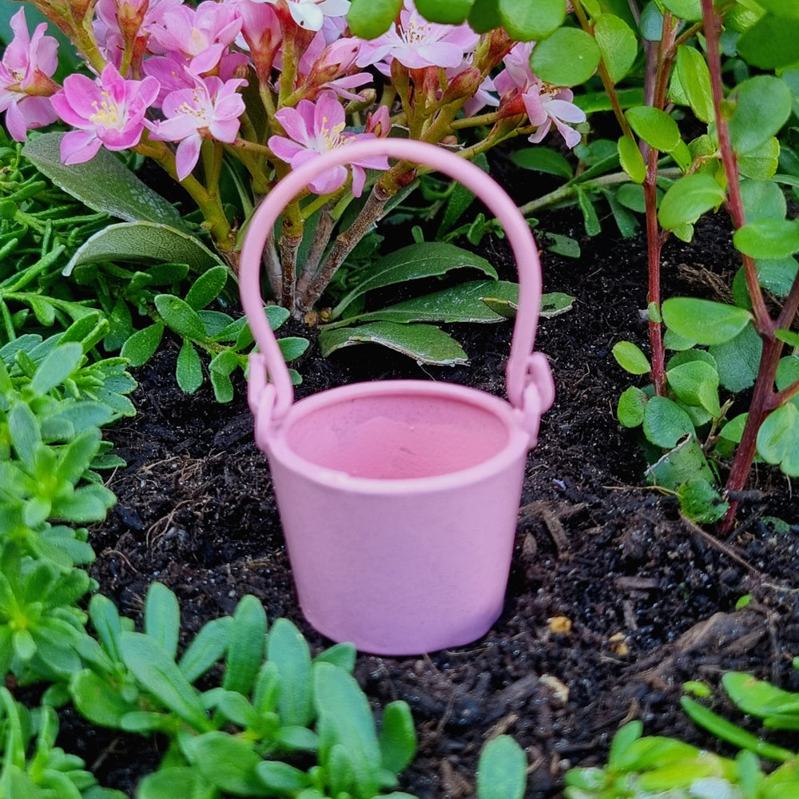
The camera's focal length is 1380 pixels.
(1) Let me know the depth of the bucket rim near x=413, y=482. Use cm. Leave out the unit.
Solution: 21.9
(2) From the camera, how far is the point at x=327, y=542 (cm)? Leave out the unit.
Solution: 22.6
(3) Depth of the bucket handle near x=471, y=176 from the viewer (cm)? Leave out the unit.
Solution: 20.9
